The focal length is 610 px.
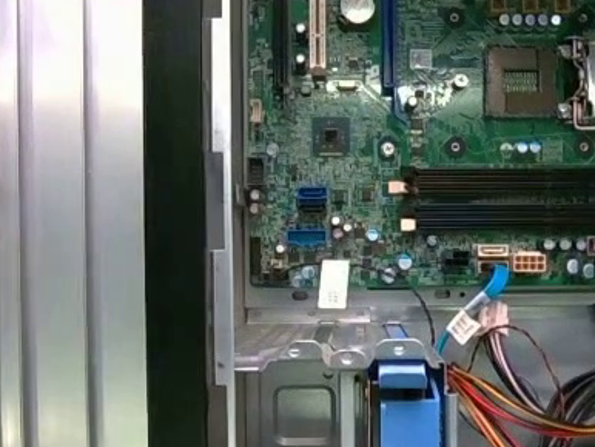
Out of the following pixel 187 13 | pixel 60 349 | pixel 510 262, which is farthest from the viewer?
pixel 60 349

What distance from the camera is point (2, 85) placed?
15.45 inches

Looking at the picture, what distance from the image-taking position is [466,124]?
1.134 ft

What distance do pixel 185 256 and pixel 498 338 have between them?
205 mm

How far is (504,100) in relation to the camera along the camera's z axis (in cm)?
34.3

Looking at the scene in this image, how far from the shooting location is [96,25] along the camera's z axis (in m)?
0.39

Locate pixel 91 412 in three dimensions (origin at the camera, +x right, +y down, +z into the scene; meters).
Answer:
(-0.123, 0.114, 0.376)

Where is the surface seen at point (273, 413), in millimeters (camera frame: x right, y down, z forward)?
(-14, 114, 362)

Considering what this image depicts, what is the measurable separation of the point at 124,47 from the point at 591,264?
1.001 feet

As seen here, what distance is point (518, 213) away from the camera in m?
0.34

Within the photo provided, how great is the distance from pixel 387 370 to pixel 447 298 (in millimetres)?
153

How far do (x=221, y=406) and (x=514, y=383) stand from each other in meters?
0.18

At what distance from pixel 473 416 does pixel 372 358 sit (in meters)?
0.12

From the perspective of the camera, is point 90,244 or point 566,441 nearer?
point 566,441

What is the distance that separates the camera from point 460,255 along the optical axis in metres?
0.33

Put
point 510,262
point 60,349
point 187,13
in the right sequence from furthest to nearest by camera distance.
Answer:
1. point 60,349
2. point 510,262
3. point 187,13

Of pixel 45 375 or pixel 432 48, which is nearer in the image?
pixel 432 48

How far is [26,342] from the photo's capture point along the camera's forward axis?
382mm

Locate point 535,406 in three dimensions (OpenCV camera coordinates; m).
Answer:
(0.126, 0.097, 0.306)

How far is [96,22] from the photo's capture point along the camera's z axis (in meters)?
0.39

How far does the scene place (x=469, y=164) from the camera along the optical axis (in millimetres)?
345

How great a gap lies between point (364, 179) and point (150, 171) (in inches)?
6.73

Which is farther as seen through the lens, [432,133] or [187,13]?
[432,133]
